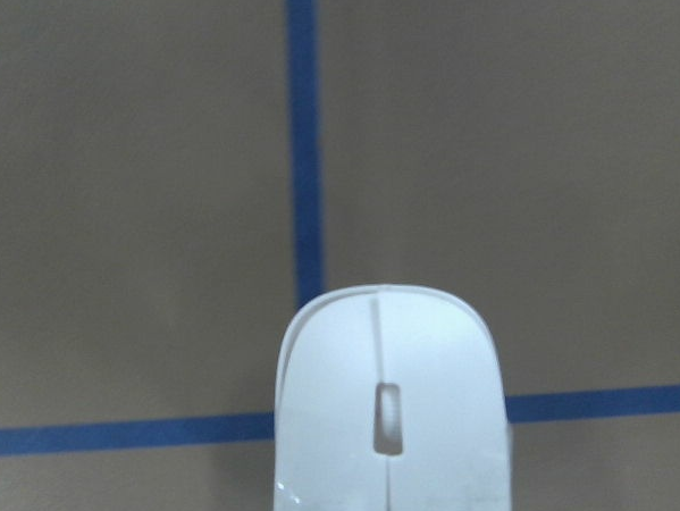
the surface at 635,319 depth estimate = 201 mm
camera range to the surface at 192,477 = 196 mm
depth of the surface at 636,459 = 202 mm
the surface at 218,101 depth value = 189 mm
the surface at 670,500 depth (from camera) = 203 mm
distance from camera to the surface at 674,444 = 203 mm
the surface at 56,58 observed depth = 190 mm
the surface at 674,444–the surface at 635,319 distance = 52 mm
